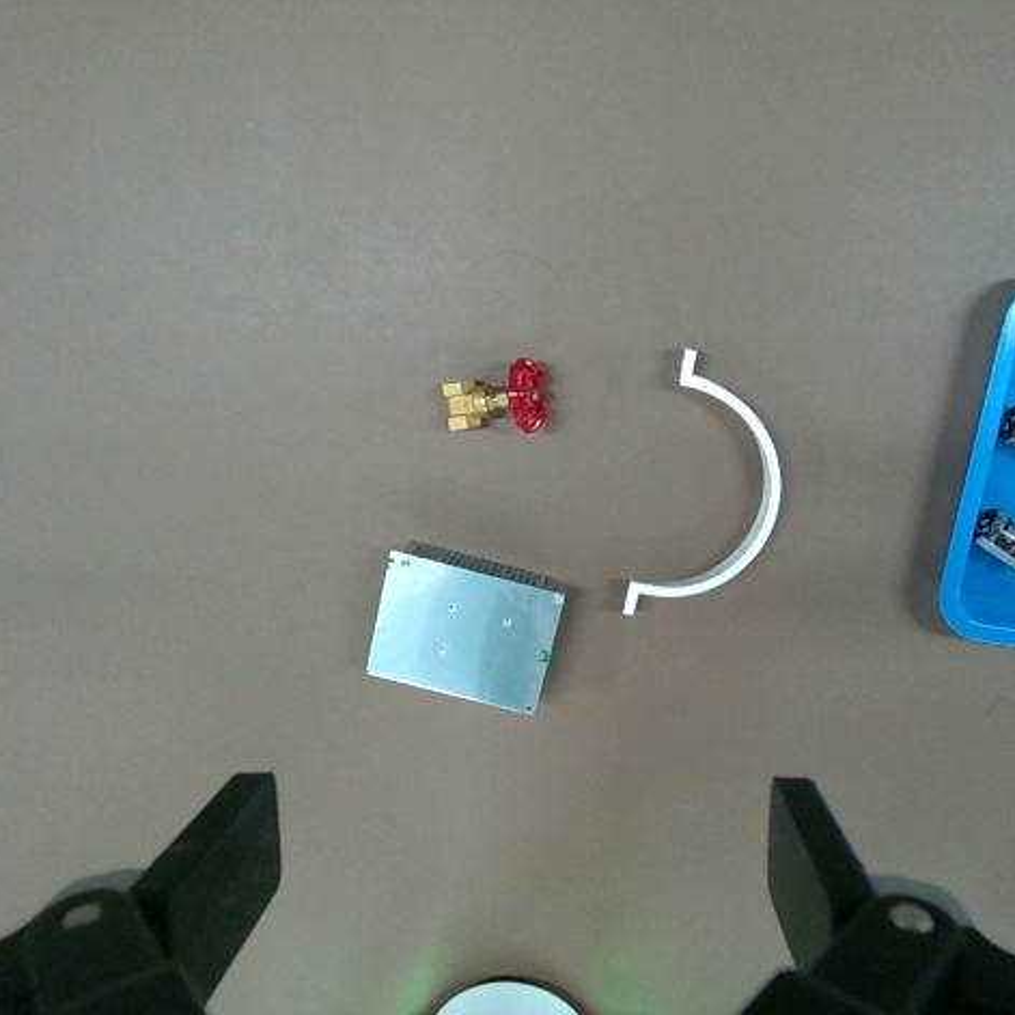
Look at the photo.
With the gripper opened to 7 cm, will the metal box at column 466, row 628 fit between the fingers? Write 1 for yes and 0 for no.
0
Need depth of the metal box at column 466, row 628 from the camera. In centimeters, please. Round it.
61 cm
